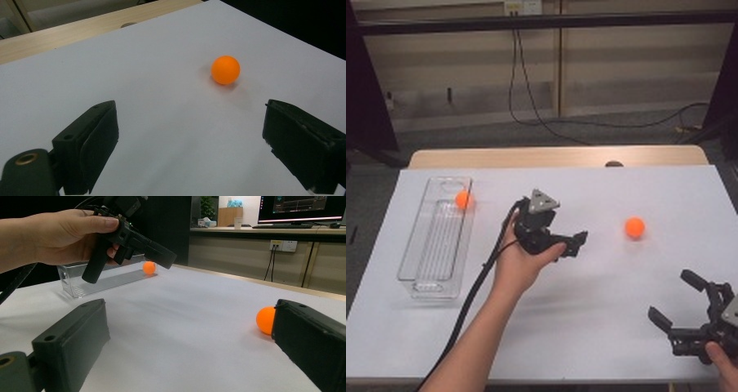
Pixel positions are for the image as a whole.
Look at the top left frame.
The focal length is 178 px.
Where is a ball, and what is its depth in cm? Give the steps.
Location: (225, 70)
Edge pixels: (225, 55), (225, 86)
Span in pixels = 86 - 55 = 31 px
Real span ≈ 4.2 cm
Depth = focal length * real span / span in pixels = 178 * 4.2 / 31 = 24.1 cm
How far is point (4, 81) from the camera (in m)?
0.222
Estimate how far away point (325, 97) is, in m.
0.269
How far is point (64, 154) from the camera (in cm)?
6.3
